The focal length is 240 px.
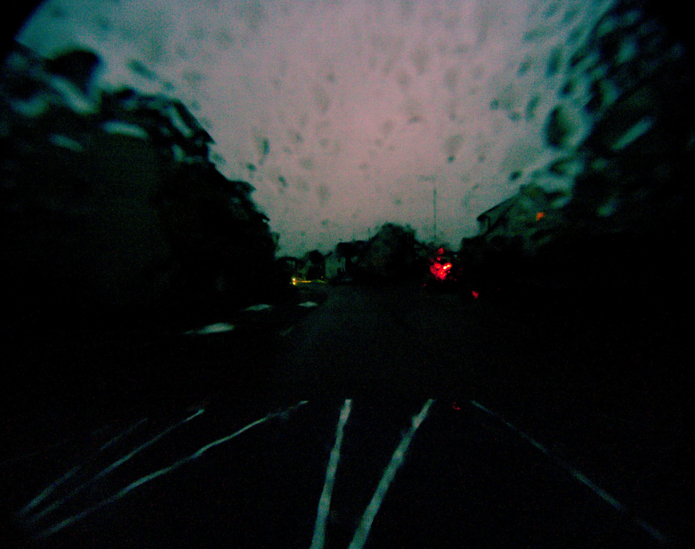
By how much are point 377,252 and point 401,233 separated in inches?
184

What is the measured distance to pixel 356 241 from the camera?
56.5 metres

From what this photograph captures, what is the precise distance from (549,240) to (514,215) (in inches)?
413

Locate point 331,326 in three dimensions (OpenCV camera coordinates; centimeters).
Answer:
(-58, 165, 827)

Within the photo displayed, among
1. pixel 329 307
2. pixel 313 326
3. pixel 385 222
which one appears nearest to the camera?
pixel 313 326

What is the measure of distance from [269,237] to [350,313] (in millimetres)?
20662

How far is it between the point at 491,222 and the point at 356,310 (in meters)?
22.5

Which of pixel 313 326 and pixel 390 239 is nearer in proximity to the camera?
pixel 313 326

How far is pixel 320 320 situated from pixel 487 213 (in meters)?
24.8

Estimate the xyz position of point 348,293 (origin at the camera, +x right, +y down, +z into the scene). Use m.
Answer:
(-0.02, 1.39, 20.84)

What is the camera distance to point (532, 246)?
76.3ft

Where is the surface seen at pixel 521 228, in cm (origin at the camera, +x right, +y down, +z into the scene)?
(1658, -467, 2348)

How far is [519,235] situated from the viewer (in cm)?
2357

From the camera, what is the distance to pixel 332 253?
55699mm

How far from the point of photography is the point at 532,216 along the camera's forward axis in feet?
75.7

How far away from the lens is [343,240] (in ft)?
150

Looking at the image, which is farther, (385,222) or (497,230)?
(385,222)

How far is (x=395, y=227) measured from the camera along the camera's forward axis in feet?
120

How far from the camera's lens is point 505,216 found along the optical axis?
2378cm

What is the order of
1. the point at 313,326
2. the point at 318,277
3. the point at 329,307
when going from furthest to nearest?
the point at 318,277 → the point at 329,307 → the point at 313,326

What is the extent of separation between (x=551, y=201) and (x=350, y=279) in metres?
23.7

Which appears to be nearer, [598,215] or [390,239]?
[598,215]

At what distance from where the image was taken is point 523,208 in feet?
76.4
